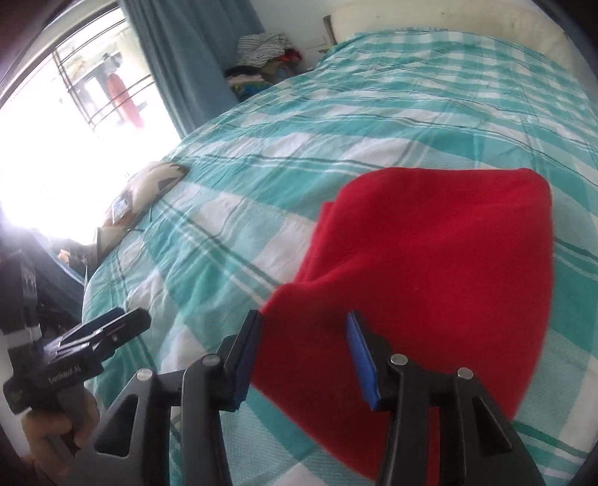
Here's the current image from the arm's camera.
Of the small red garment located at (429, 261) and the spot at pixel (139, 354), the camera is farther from the spot at pixel (139, 354).
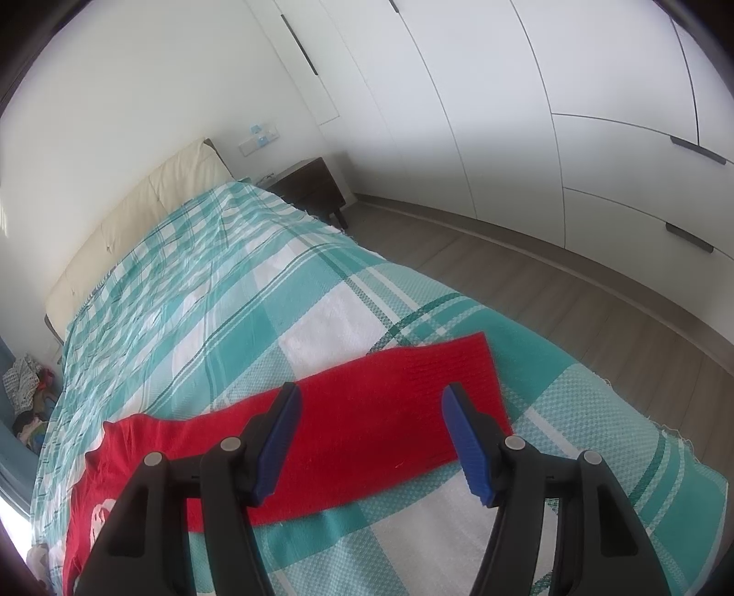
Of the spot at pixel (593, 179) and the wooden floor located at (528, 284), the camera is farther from the wooden floor located at (528, 284).
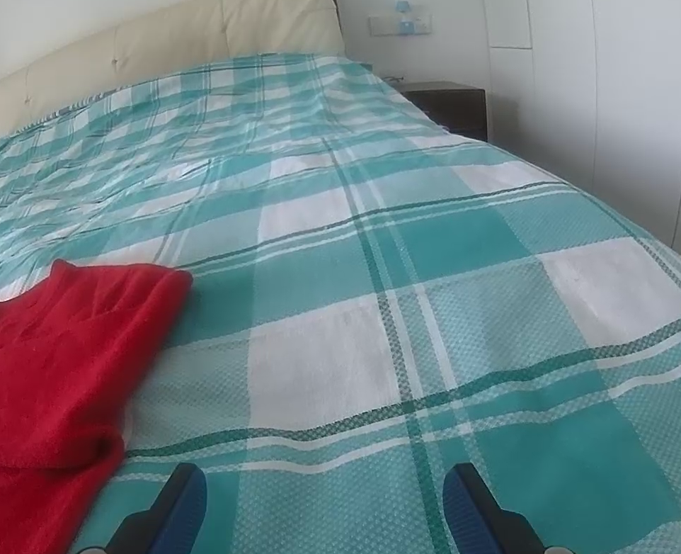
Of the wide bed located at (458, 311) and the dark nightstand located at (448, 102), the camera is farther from the dark nightstand.
